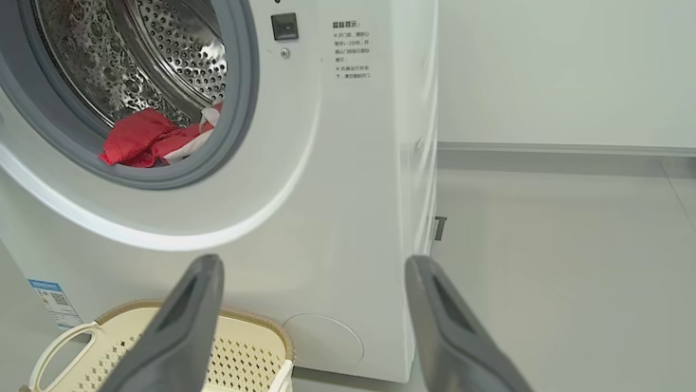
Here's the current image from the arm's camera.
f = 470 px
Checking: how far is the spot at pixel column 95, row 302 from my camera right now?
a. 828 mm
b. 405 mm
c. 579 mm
c. 579 mm
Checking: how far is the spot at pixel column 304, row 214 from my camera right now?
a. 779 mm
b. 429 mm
b. 429 mm
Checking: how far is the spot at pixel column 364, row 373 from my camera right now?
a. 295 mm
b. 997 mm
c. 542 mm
c. 542 mm
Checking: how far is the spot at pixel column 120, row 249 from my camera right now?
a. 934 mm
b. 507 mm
b. 507 mm
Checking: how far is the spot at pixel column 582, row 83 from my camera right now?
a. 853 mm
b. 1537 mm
a. 853 mm
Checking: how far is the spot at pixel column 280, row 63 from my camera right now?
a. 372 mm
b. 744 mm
a. 372 mm
